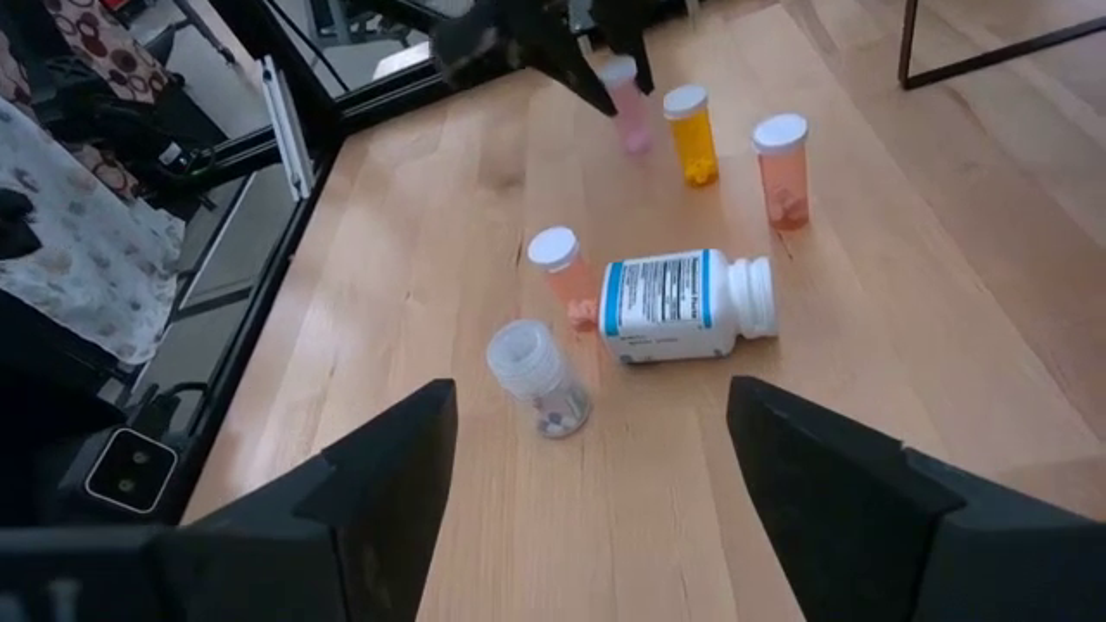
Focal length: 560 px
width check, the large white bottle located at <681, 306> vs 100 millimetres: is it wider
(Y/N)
N.

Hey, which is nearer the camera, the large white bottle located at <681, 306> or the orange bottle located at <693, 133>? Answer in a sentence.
Of the large white bottle located at <681, 306> and the orange bottle located at <693, 133>, the one in front from the camera's view is the large white bottle.

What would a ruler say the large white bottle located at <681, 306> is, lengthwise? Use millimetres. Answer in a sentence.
The true length of the large white bottle located at <681, 306>, not its pixel size, is 84 millimetres.

